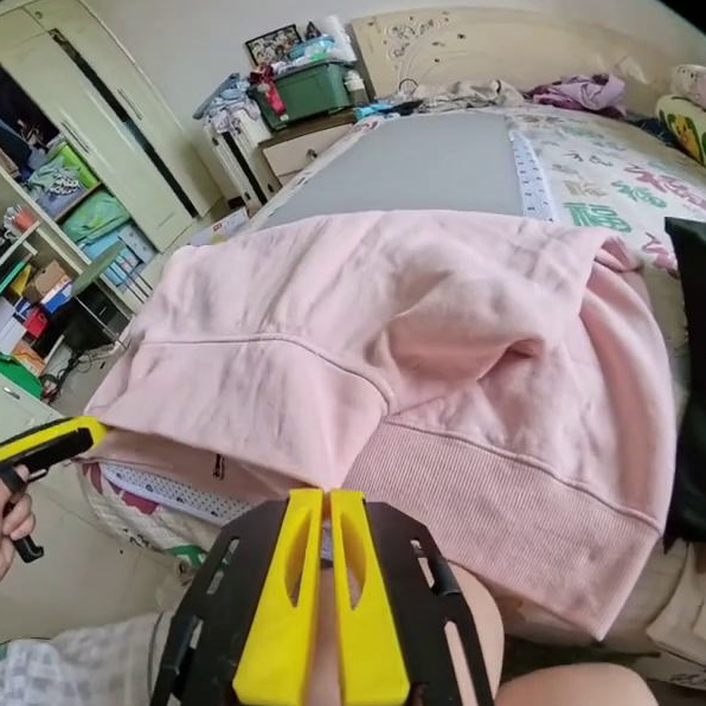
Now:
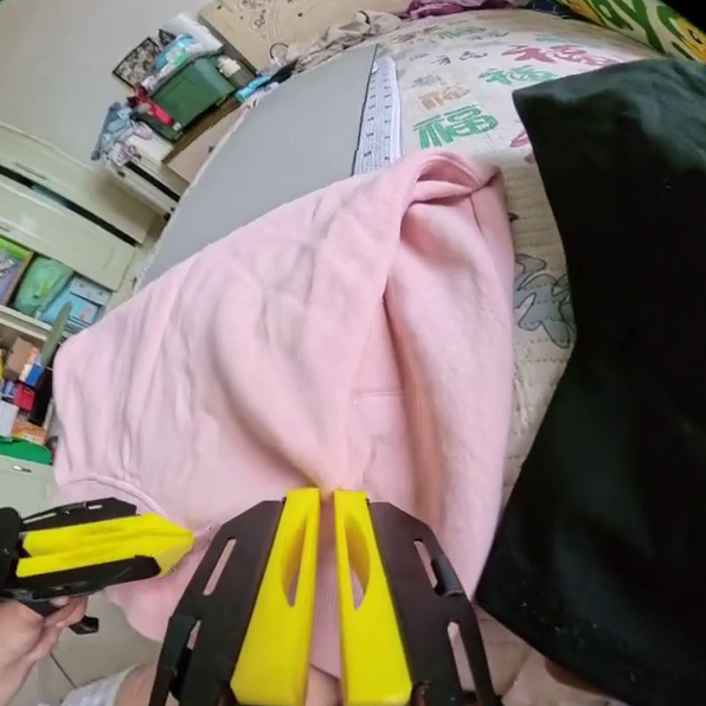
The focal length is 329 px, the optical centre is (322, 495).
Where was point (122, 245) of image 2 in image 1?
[182, 212]
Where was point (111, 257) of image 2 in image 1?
[169, 219]
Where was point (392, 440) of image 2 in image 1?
[599, 407]
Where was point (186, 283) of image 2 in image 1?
[380, 228]
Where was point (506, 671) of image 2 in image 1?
[661, 608]
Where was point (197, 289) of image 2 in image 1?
[399, 236]
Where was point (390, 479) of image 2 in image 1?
[600, 434]
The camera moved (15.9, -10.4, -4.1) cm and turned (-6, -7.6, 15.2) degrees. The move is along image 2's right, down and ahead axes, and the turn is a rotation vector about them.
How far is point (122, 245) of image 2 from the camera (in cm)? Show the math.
Same point in image 1: (182, 212)
Lens distortion: too large to triangulate
Estimated depth ≈ 180.9 cm
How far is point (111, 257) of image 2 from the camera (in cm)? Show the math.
Same point in image 1: (169, 219)
Lens distortion: too large to triangulate
Estimated depth ≈ 176.8 cm
